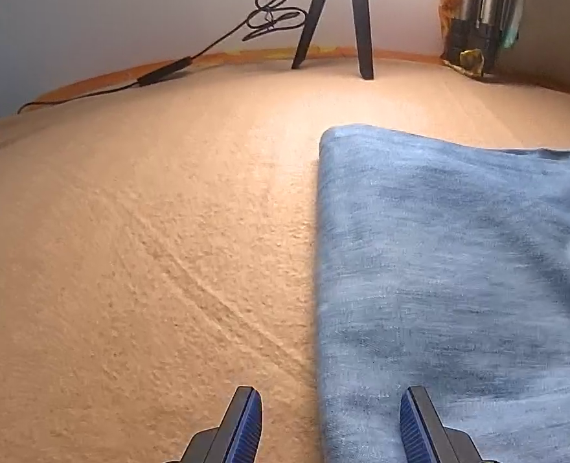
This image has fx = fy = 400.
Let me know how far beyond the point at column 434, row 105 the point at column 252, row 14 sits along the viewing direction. 5.7 cm.
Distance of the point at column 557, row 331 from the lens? 13.2 cm.
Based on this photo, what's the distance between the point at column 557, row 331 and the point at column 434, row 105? 28.0 cm.
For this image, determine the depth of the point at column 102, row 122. 34.8 cm.
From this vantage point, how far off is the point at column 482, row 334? 13.2 cm.
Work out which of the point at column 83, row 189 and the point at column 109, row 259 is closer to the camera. The point at column 109, row 259.
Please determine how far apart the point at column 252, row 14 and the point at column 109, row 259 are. 34.6 cm.
